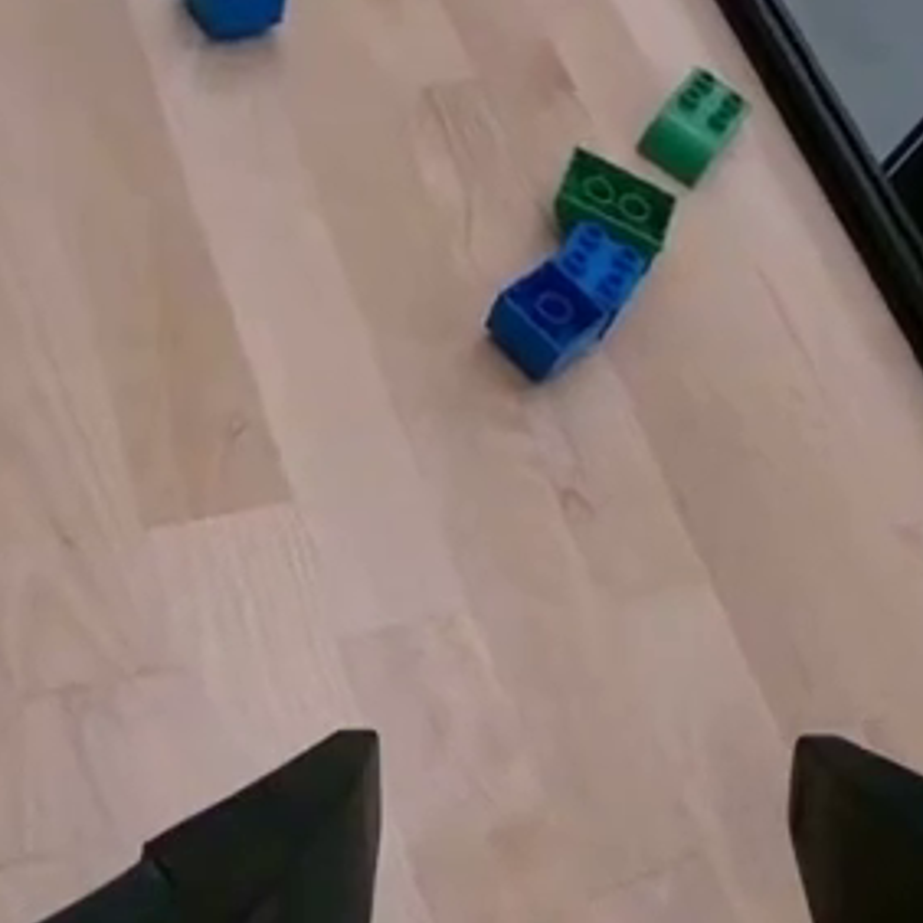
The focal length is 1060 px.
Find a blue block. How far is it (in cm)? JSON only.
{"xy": [600, 263], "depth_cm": 41.2}
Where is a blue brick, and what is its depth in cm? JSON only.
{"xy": [548, 319], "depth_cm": 38.7}
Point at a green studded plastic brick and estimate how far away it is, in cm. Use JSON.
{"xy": [607, 198], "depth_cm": 42.8}
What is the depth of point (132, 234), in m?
0.371
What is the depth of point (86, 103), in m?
0.388
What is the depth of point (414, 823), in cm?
31.8
